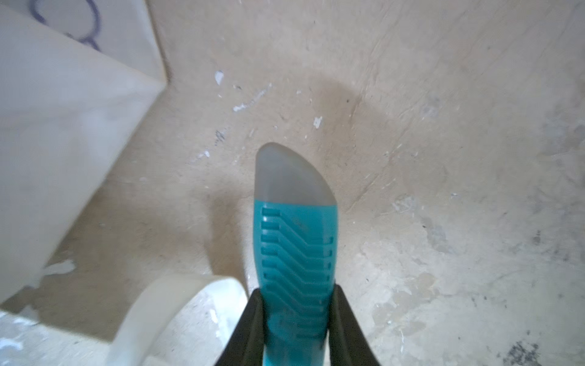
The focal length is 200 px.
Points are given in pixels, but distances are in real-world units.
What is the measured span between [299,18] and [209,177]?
11.6 cm

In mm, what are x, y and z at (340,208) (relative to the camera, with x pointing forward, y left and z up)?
(152, -36, -18)

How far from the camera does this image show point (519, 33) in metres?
0.154

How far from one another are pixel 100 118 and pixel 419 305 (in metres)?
0.264

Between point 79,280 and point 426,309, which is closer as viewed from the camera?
point 79,280

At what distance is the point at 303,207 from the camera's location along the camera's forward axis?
0.076m

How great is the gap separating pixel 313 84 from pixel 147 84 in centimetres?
10.8

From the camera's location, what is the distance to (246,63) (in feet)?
0.448

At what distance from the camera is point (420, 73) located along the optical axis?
0.488 ft

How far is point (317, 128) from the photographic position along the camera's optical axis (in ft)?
0.475

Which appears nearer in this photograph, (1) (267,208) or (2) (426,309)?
(1) (267,208)

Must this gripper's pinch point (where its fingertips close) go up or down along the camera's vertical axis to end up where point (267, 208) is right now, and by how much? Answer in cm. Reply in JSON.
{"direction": "up", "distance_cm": 4.2}

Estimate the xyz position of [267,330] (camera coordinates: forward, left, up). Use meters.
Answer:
(0.083, 0.010, -0.056)

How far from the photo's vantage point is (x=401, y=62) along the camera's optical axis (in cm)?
14.7

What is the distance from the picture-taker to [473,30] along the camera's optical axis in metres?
0.150

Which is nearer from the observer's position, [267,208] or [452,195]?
[267,208]

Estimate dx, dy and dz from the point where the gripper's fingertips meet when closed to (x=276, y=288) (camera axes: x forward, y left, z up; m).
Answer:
(-0.016, 0.006, 0.012)

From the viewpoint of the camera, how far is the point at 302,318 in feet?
0.261

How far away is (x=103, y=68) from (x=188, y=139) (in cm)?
6.4

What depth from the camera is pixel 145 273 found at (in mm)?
142

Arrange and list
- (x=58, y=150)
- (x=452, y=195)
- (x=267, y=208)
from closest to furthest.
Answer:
1. (x=267, y=208)
2. (x=58, y=150)
3. (x=452, y=195)

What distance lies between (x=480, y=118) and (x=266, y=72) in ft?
0.537

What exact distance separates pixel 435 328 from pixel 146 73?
0.917ft

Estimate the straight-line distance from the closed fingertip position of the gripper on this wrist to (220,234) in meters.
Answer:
0.073

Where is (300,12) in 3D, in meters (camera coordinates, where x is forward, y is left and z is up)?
(0.137, -0.006, 0.106)

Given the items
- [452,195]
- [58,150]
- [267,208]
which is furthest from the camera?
[452,195]

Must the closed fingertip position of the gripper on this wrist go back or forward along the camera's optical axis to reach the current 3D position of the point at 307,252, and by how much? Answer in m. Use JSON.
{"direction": "back", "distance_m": 0.018}
